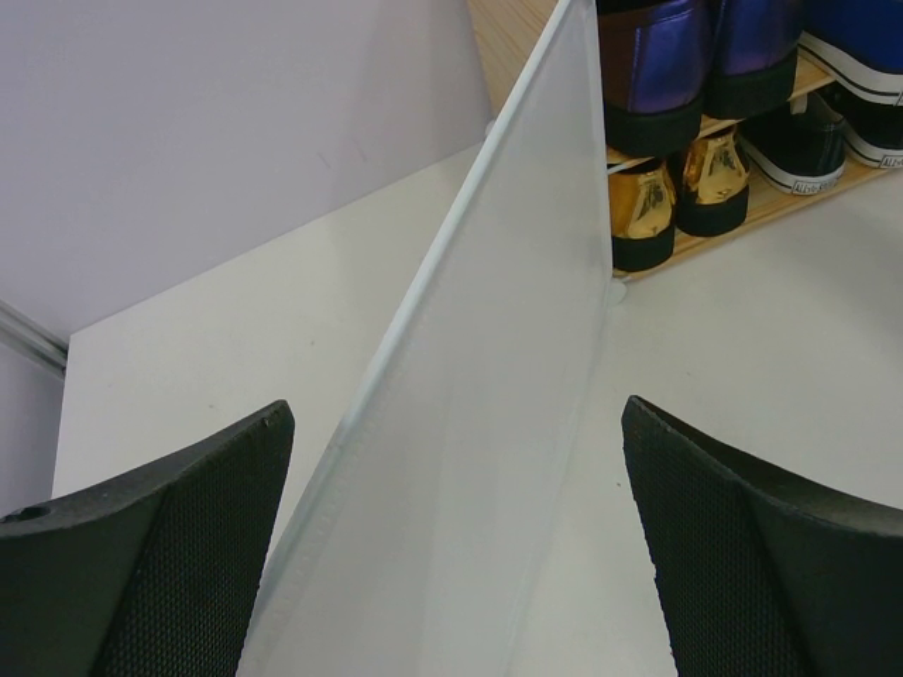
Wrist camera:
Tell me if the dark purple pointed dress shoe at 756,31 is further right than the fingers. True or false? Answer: true
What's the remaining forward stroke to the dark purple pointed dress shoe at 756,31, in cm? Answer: 35
